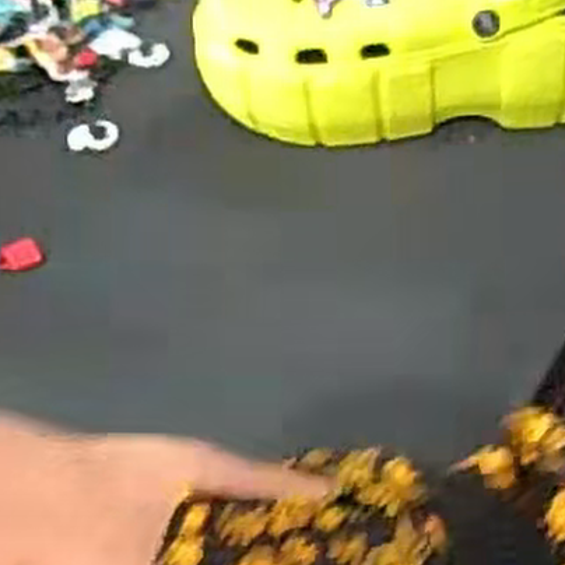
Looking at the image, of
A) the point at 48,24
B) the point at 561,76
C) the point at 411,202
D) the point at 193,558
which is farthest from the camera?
the point at 48,24

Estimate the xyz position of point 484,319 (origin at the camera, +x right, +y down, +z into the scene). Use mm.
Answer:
(131, 24, 701)

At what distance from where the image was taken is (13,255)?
0.606 metres

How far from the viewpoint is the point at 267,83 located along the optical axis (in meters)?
0.644

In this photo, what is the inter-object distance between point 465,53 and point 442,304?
16.3cm

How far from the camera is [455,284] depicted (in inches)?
27.40

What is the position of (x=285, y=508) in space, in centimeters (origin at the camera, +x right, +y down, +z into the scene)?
(0.1, 3.7, 18.2)

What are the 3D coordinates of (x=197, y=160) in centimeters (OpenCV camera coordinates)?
(-5.2, -7.6, 68.0)

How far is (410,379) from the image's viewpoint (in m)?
0.688

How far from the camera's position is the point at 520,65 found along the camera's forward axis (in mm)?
625

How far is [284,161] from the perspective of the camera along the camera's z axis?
682mm

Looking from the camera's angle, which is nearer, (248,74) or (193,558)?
(193,558)

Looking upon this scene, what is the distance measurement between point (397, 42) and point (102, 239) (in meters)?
0.207

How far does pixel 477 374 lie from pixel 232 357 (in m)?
0.160

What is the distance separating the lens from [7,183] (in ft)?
2.192

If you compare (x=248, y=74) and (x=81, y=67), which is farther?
(x=81, y=67)

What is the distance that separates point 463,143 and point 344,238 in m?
0.097

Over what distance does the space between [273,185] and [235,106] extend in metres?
0.056

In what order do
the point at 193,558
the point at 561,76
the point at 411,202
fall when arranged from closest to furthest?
the point at 193,558, the point at 561,76, the point at 411,202

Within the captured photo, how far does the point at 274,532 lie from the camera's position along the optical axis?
0.579ft

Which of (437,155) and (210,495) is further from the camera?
(437,155)

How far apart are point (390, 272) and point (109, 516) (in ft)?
1.724

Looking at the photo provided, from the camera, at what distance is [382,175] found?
0.687 metres
